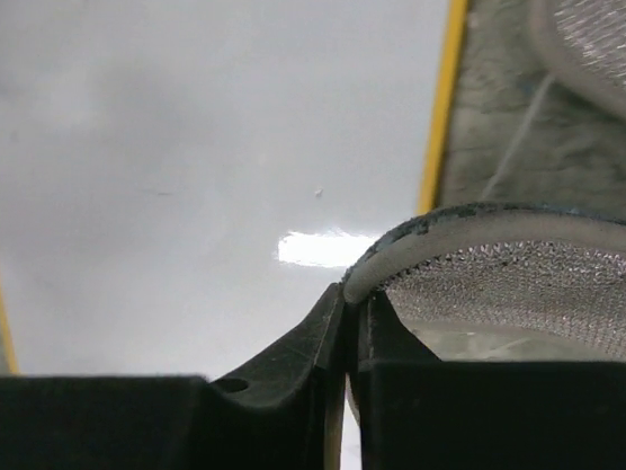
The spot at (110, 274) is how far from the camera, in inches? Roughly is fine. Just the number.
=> 12
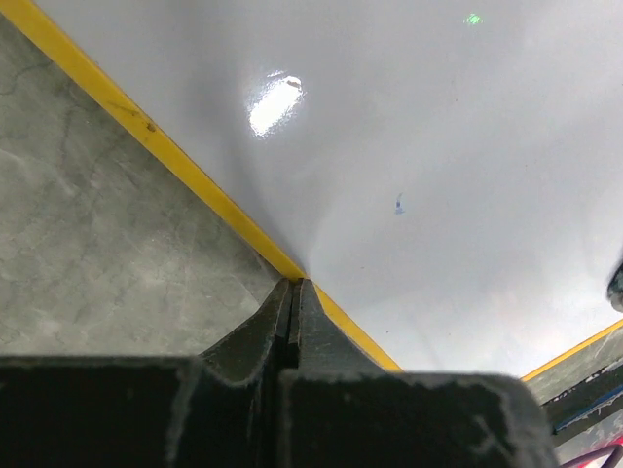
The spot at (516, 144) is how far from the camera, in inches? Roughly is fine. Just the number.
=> 6
